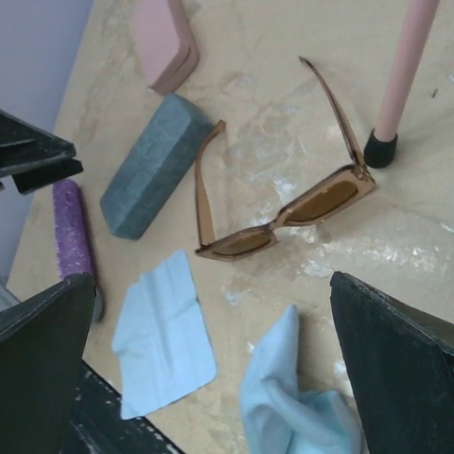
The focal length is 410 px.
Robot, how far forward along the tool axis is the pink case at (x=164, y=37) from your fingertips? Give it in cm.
41.1
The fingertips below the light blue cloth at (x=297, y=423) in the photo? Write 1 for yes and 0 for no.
0
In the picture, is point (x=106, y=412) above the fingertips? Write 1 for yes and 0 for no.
0
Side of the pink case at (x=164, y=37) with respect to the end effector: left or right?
left
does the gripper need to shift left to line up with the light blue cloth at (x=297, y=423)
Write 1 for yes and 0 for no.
0
